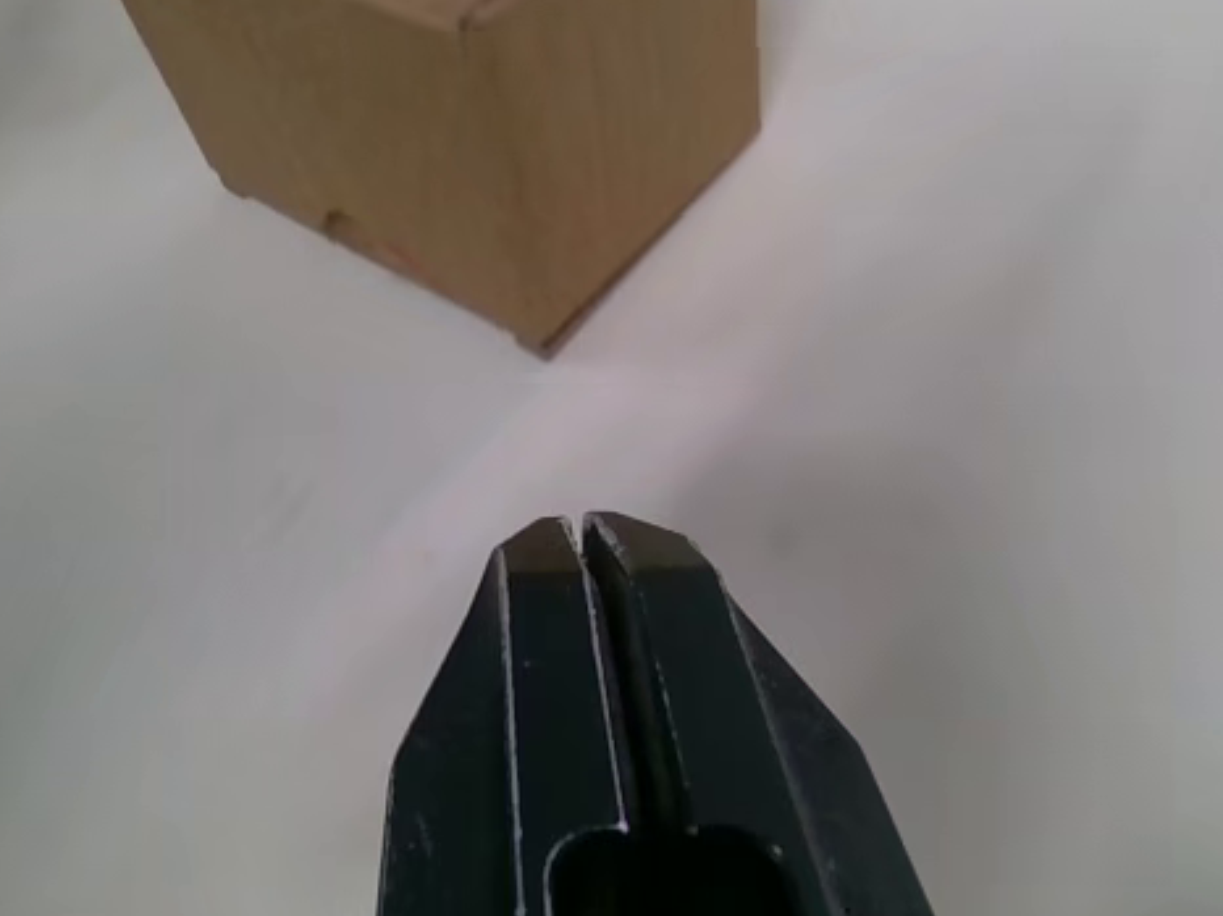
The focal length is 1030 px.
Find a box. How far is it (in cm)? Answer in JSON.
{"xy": [484, 77], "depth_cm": 14.4}
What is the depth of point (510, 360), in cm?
19.0
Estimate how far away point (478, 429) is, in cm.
18.3
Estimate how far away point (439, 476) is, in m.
0.18
